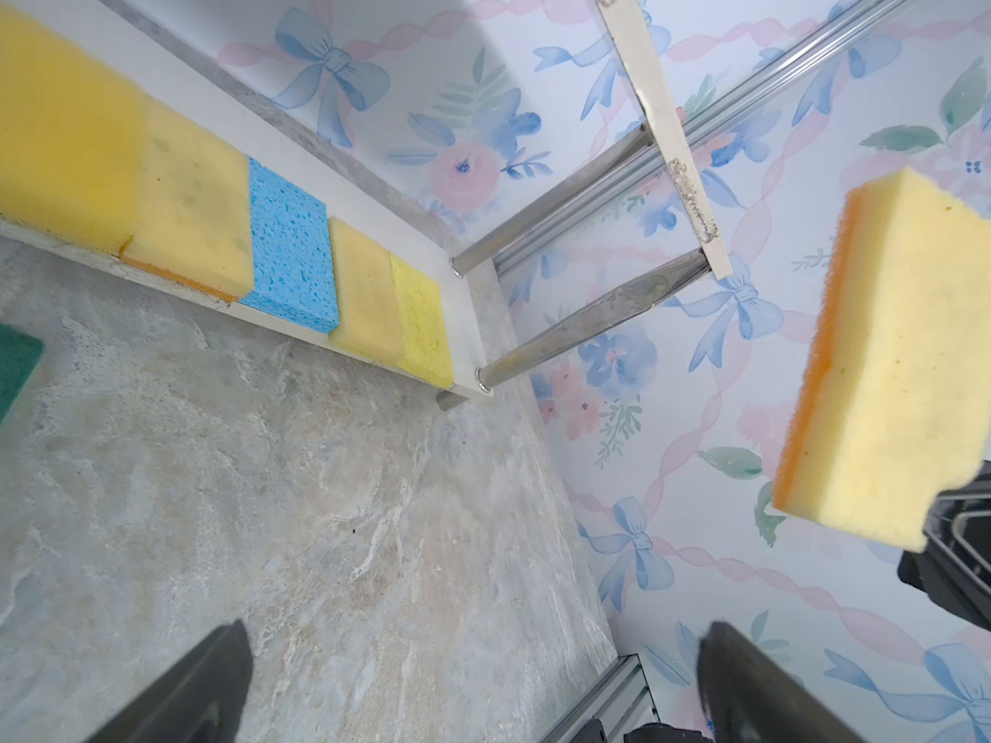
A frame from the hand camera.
Suppose a lens blur is added that grows stronger with distance from the camera. Which of the bright yellow foam sponge at (370, 335) or the pale yellow foam sponge at (887, 436) would be less blurred? the pale yellow foam sponge
Which way would a fan aimed from the bright yellow foam sponge at (370, 335) at the pale yellow foam sponge at (887, 436) push the air, left or right as seen by the camera? right
If you stood facing the lens, would the pale yellow foam sponge at (887, 436) be on your right compared to the bright yellow foam sponge at (370, 335)? no
Rebuilding this photo as paper cutout layers, should the bright yellow foam sponge at (370, 335) be placed in front of the pale yellow foam sponge at (887, 436)? no
